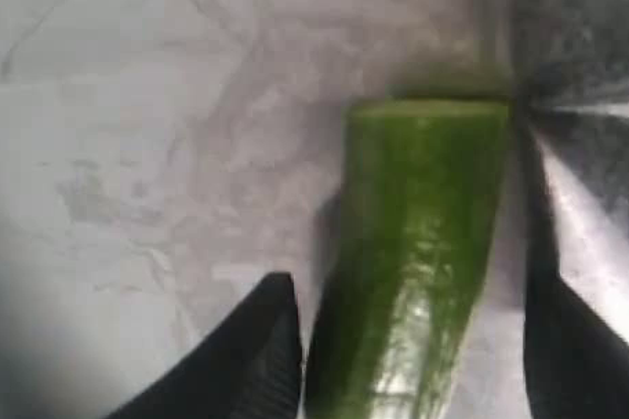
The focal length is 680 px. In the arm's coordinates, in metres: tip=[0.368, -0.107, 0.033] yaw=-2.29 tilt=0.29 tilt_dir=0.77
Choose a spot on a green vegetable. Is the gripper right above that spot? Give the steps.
Green vegetable: pixel (407, 257)
Going straight down, the gripper lands at: (414, 322)
Gap right in the picture ≈ 0.003 m
Gap up in the picture ≈ 0.021 m
Picture right, in the arm's axes = (cos(yaw), sin(yaw)) = (cos(-2.29), sin(-2.29)) = (-0.659, -0.752)
Picture up, in the arm's axes = (-sin(yaw), cos(yaw)) = (0.752, -0.659)
Move = gap right * picture right + gap up * picture up = 0.003 * (-0.659, -0.752) + 0.021 * (0.752, -0.659) = (0.014, -0.016) m
Target = tip + move = (0.368, -0.107) + (0.014, -0.016) = (0.382, -0.123) m
Distance to move = sqrt(0.014^2 + (-0.016)^2) = 0.021 m
Lined up (within 0.02 m)? 0.021 >= 0.02, so no
